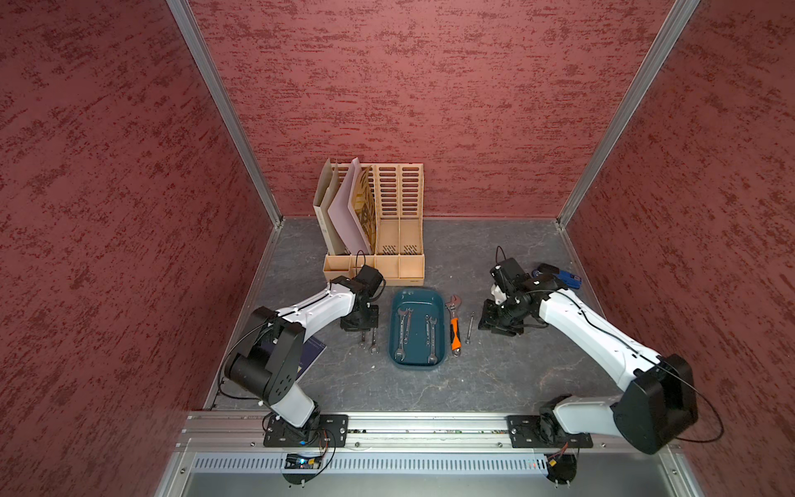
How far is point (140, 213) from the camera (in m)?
0.632
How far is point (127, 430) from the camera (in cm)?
60.5
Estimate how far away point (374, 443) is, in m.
0.748
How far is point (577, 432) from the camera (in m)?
0.606
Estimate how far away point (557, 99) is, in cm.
89.2
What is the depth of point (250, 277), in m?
1.083
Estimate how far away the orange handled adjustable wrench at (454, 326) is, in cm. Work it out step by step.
Actual span ≈ 19.3 cm
Opposite edges: (453, 295), (455, 356)
Span in pixels = sqrt((455 - 453)^2 + (356 - 295)^2) = 61 px
Focal length ≈ 300 px
Distance from the camera = focal length * actual span / span in pixels = 300 * 19.3 / 61 = 94.9 cm
